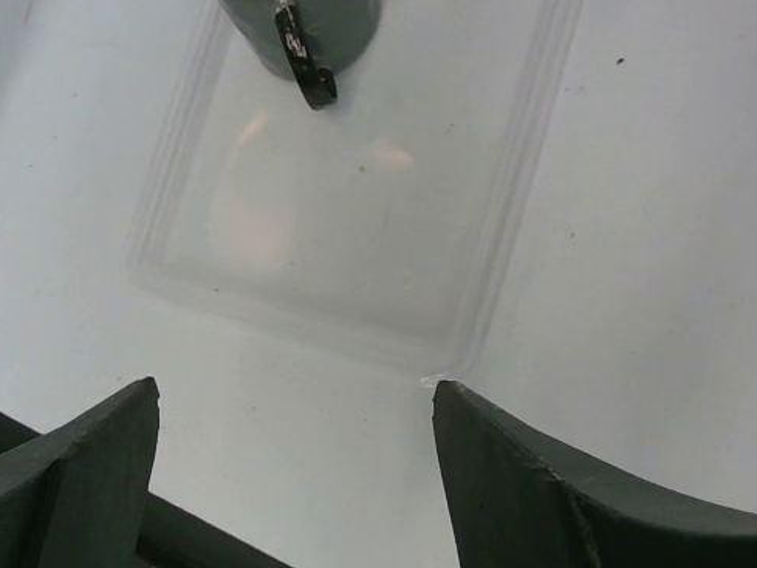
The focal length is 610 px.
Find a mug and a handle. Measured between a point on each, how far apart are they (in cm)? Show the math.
Mug: pixel (304, 5), depth ≈ 33.3 cm
Handle: pixel (318, 85), depth ≈ 35.4 cm
Gap in the image plane ≈ 3.8 cm
Depth gap = 35.4 − 33.3 = 2.1 cm
Total distance = √(gap in the image plane² + depth gap²) = √(3.8² + 2.1²) = 4.3 cm
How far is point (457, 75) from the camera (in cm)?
37.0
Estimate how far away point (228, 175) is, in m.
0.42
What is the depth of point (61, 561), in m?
0.09
